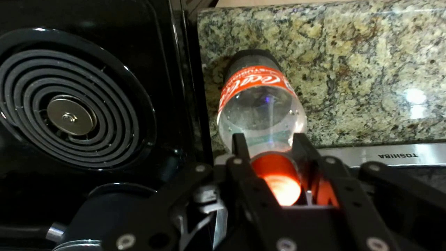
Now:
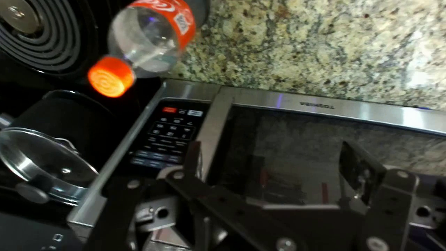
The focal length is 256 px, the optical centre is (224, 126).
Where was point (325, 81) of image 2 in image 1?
[392, 127]
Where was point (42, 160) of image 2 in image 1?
out of view
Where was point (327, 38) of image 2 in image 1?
[392, 87]
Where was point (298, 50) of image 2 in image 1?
[362, 102]
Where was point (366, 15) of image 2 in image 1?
[432, 61]
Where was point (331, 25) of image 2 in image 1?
[396, 75]
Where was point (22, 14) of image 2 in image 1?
[76, 118]
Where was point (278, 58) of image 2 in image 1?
[341, 113]
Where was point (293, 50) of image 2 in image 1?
[356, 104]
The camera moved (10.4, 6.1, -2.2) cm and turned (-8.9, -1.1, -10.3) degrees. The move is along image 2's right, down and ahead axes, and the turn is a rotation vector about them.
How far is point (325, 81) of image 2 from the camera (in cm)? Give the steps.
Match in image 1: (392, 127)
Lens distortion: small
Without the rotation = (392, 127) rotated by (8.9, 1.1, 10.3) degrees = (400, 118)
Parallax in x = 400 - 325 = 75 px
Pixels from centre = 400 - 224 = 176 px
Depth = (focal length * move right - pixels from centre * move ahead) / parallax = (256 * 10.4 - 176 * (-2.2)) / 75 = (2662.4 - (-387.2)) / 75 = 3049.6 / 75 = 40.7 cm
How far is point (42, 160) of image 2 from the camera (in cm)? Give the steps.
Match in image 1: out of view, so can't triangulate
Depth by eye ~ 44.1 cm
